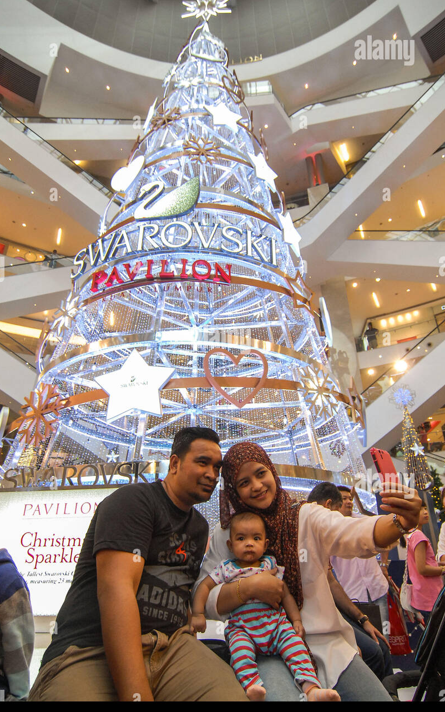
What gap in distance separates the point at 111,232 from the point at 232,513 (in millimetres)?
3993

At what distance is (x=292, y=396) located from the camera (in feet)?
18.7

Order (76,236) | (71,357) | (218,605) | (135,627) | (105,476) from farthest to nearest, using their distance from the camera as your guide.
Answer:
(76,236) → (71,357) → (105,476) → (218,605) → (135,627)

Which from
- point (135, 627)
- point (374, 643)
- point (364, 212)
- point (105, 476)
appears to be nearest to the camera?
point (135, 627)

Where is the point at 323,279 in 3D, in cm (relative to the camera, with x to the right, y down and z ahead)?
(292, -220, 1297)

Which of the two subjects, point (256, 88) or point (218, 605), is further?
point (256, 88)

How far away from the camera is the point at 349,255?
38.3 ft

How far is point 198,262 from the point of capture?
436cm

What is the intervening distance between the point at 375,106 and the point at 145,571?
16109 mm

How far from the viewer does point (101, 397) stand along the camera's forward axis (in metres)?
3.76

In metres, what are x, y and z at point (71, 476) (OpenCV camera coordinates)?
(-1.11, 0.89, 3.27)

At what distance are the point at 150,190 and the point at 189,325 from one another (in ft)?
6.58

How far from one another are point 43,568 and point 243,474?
6.56 ft

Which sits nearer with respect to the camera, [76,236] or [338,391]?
[338,391]

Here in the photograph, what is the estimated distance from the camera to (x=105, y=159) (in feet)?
49.7

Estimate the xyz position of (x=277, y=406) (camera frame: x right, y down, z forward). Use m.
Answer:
(0.60, 0.55, 4.88)

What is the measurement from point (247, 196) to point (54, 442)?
3784mm

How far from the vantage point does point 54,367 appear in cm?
413

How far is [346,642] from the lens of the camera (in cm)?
147

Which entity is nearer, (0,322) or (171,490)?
(171,490)

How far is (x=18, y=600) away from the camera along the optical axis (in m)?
1.36

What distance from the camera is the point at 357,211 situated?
1115 cm

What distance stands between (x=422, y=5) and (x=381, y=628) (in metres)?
17.6
